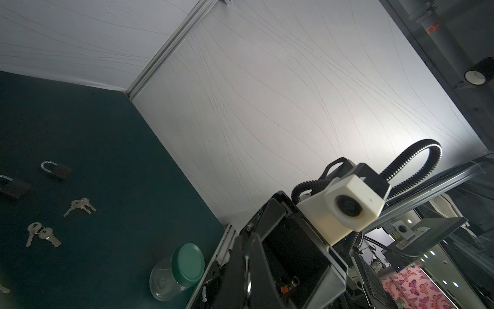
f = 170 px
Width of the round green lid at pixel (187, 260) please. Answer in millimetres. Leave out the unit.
77
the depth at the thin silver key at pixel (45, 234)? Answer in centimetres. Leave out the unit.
32.4
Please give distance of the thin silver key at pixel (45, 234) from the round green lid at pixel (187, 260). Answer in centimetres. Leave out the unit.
27.0
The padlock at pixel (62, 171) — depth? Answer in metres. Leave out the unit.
0.398
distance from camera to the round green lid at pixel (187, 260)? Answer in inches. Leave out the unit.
15.8
